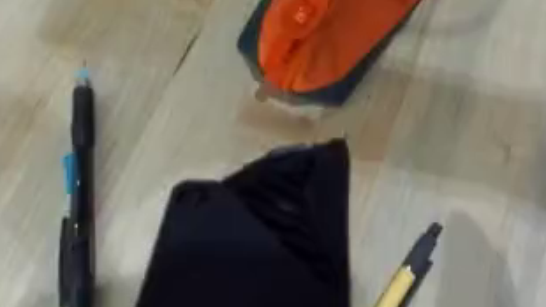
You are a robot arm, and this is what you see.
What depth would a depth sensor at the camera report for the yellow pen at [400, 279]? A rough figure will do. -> 36 cm.
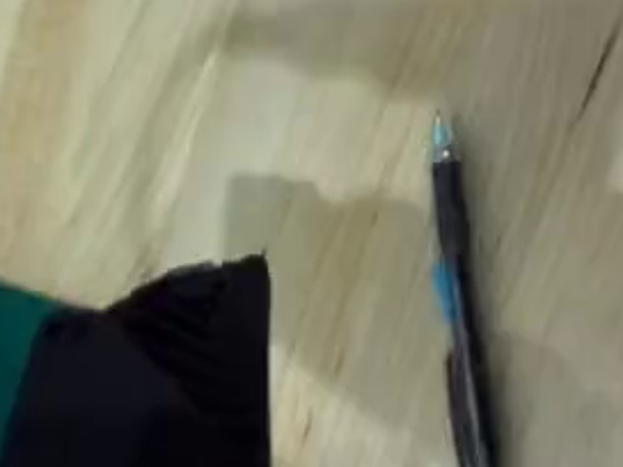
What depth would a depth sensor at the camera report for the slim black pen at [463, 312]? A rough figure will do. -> 31 cm.
